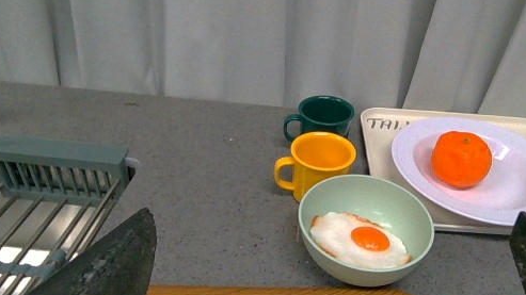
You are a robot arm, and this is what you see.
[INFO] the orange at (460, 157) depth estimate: 20.7 in
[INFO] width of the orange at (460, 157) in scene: 2.8 in
